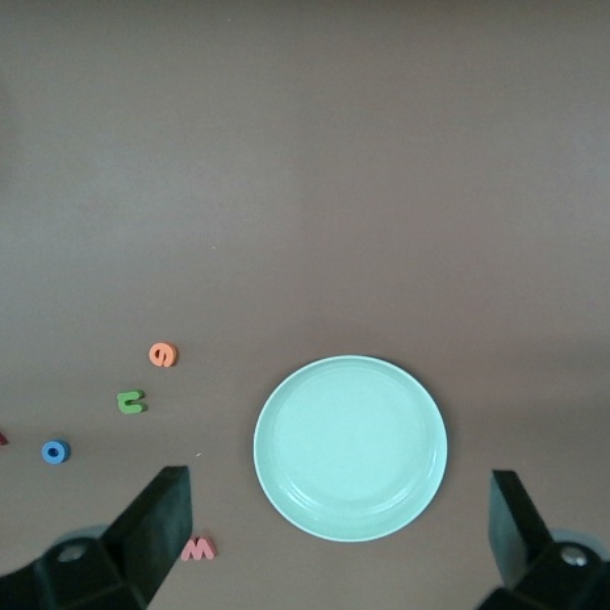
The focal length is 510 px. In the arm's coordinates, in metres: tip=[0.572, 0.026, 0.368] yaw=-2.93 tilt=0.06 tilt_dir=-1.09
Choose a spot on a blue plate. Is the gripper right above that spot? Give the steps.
Blue plate: pixel (350, 433)
Going straight down, the gripper lands at: (369, 331)
Offset right in the image ≈ -0.021 m
Offset up in the image ≈ -0.106 m
Image right, in the arm's axes = (cos(yaw), sin(yaw)) = (cos(-2.93), sin(-2.93)) = (-0.978, -0.210)
Image up, in the arm's axes = (-sin(yaw), cos(yaw)) = (0.210, -0.978)
Move = offset right * image right + offset up * image up = -0.021 * (-0.978, -0.210) + (-0.106) * (0.210, -0.978) = (-0.002, 0.108) m
Target = tip + move = (0.572, 0.026) + (-0.002, 0.108) = (0.570, 0.134) m
Length of the move = sqrt((-0.002)^2 + 0.108^2) = 0.108 m
Lined up (within 0.02 m)? 0.108 >= 0.02, so no
